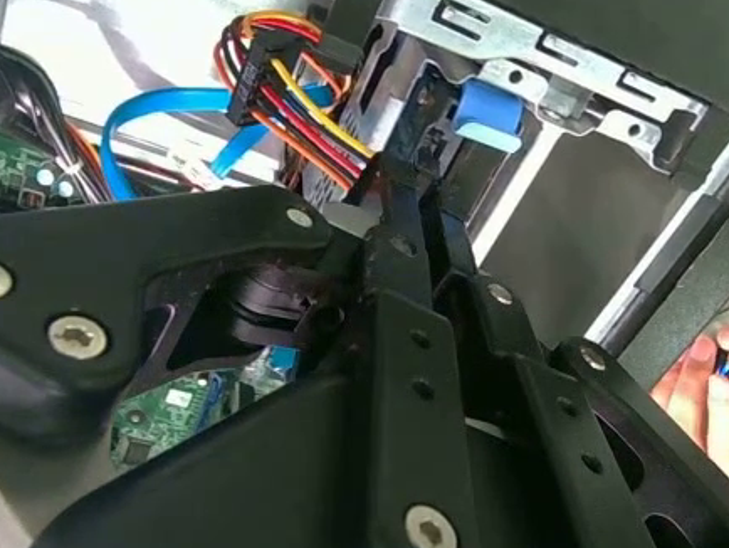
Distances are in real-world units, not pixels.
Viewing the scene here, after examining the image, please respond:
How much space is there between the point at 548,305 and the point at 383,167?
12.8 centimetres

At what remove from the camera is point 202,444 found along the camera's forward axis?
0.07 metres

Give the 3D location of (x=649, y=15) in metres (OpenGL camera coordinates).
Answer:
(0.060, 0.054, -0.137)

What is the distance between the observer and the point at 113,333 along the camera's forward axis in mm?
72

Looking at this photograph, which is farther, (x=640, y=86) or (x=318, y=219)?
(x=640, y=86)

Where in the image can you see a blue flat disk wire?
(170, 100)

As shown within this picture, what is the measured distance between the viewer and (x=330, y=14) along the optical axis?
0.437 feet

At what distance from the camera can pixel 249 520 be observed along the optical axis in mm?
66

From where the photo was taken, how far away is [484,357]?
0.11 meters

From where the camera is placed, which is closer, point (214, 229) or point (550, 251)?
point (214, 229)

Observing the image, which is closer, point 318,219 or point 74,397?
point 74,397

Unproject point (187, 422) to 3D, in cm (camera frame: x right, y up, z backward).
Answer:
(-10.7, -9.0, -40.8)

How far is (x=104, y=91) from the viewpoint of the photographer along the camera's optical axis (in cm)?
30.5

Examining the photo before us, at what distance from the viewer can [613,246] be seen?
21.4 centimetres

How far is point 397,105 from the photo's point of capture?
0.17 metres

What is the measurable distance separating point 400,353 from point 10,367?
0.147 feet

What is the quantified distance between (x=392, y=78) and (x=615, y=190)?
0.10 metres

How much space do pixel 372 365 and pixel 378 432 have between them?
1.2 cm
